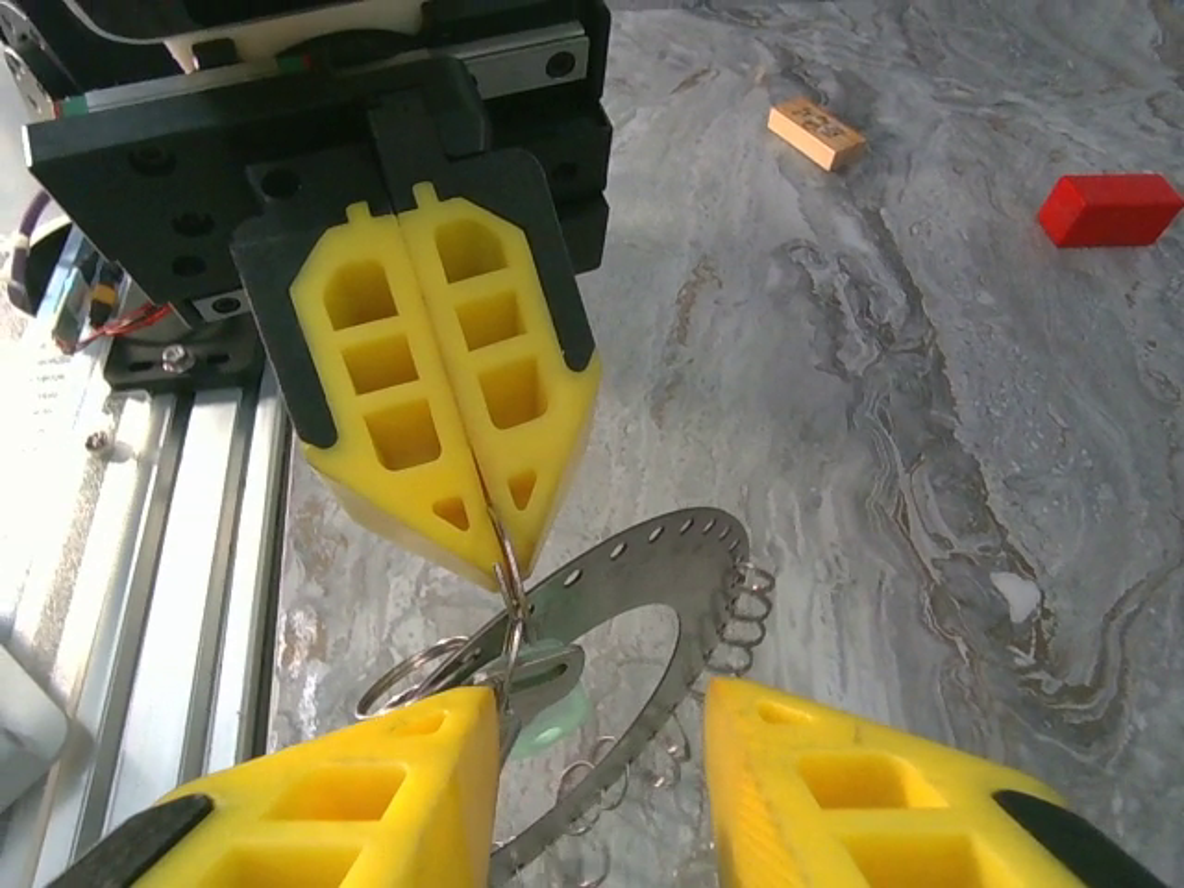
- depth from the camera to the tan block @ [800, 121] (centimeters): 46
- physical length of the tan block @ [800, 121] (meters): 0.06
